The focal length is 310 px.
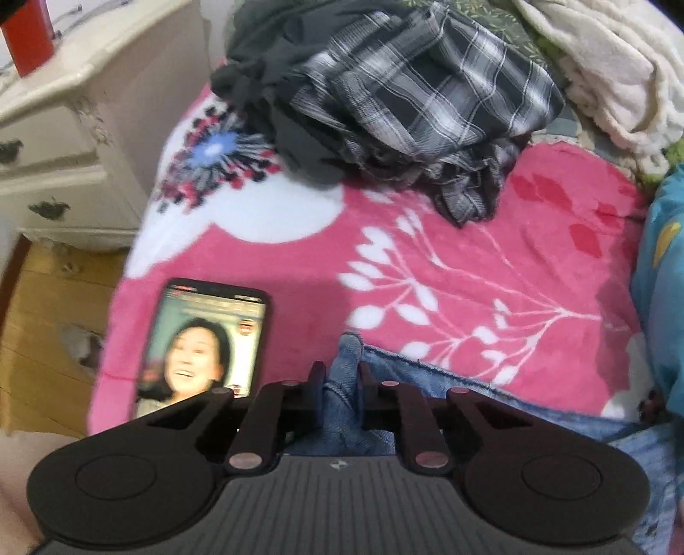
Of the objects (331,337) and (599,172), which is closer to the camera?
(331,337)

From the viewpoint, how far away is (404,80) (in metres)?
0.165

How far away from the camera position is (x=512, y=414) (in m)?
0.072

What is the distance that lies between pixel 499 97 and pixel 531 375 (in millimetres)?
216

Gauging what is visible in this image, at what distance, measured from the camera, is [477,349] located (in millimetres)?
200

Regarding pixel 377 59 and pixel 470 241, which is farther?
pixel 470 241

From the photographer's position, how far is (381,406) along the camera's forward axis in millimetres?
93

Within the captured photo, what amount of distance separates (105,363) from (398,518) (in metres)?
0.212

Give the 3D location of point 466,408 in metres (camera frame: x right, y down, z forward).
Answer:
(0.034, 0.030, 0.078)

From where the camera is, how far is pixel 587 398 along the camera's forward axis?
0.198 metres

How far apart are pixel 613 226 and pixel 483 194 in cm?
21.0

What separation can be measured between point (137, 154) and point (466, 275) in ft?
1.706

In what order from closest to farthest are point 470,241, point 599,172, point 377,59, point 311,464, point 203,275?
point 311,464 < point 377,59 < point 203,275 < point 470,241 < point 599,172

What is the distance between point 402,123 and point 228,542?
20.0 centimetres

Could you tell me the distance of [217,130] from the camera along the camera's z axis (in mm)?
246

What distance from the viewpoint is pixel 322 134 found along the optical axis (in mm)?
185

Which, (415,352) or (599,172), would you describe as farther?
(599,172)

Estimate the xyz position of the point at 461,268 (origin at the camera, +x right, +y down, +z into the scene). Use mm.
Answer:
(88, -20, 222)

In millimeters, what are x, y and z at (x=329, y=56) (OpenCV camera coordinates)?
(-7, -154, 166)

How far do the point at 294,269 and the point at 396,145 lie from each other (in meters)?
0.100

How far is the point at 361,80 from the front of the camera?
0.157 meters

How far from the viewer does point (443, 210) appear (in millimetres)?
234

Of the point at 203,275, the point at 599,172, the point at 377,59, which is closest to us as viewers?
the point at 377,59
